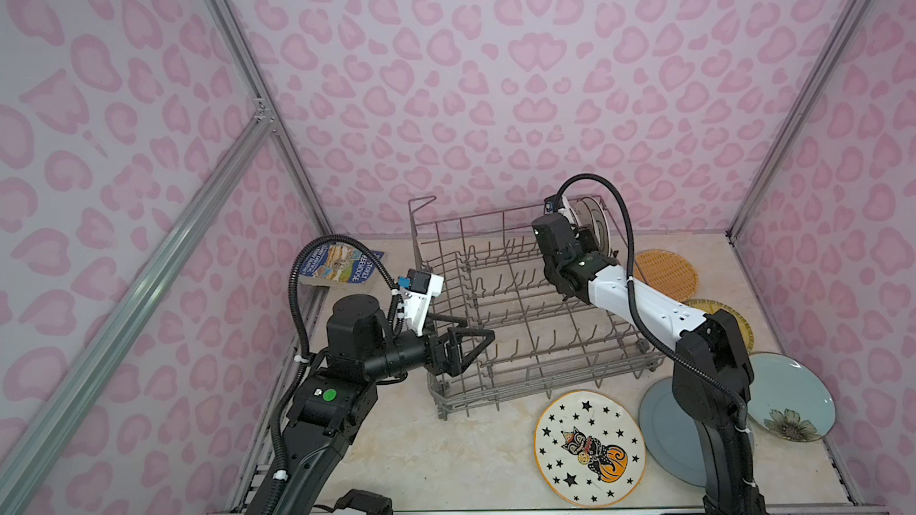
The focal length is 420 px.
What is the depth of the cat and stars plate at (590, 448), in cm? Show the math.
Endpoints: (533, 448), (647, 448)
True size ~ 22.2 cm
Size in pixels = 647 - 533 = 114 px
Depth = focal length * true size / size in pixels = 420 * 22.2 / 114 = 81.8 cm
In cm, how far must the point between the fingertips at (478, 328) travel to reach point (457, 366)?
10.1
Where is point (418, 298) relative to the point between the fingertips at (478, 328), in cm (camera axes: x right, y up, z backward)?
-8.2, 5.1, 6.5
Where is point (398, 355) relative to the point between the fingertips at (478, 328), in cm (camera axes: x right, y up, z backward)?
-10.4, -2.5, 9.1
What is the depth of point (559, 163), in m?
1.09
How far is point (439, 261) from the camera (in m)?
1.11
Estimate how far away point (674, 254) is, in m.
1.16
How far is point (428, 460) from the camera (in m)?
0.84
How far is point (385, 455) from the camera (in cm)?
84.6
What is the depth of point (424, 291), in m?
0.61
